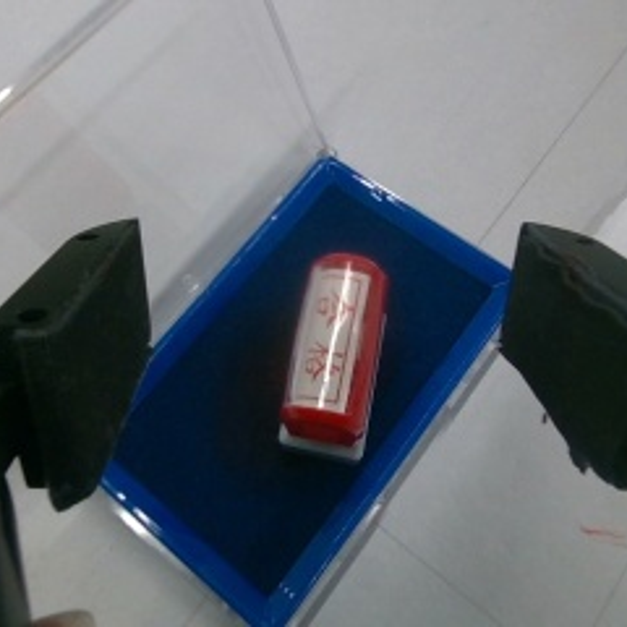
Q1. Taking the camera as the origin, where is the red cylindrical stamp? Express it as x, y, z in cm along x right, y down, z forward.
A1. (1.2, 1.1, 14.5)

